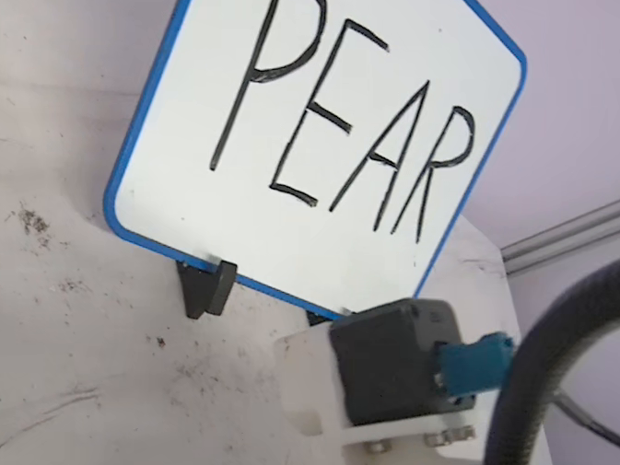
Seen from the camera, of the spot at pixel (302, 185) and the spot at pixel (207, 105) the further one is the spot at pixel (302, 185).
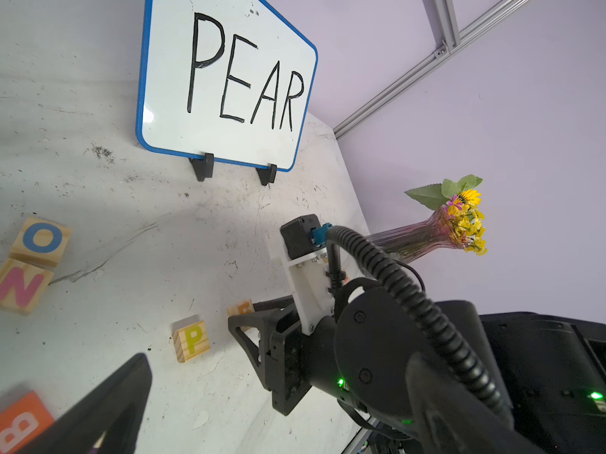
Seen from the camera, of the spot at pixel (108, 193) and the spot at pixel (486, 21) the further one is the spot at pixel (486, 21).
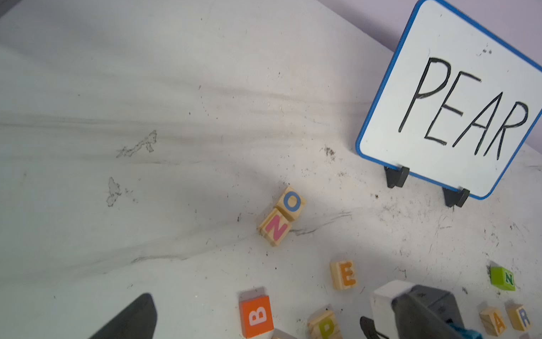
Seen from the camera, of the spot at pixel (232, 149) and the spot at pixel (33, 209) the further one is the spot at pixel (232, 149).
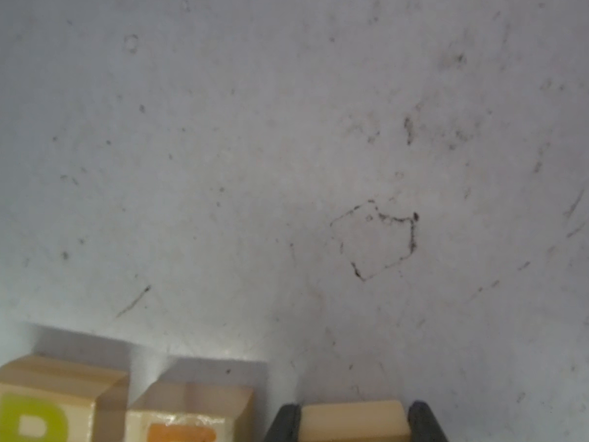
Seen from the camera, of the spot at pixel (576, 144) and the spot at pixel (79, 285) the further one is the spot at pixel (79, 285).
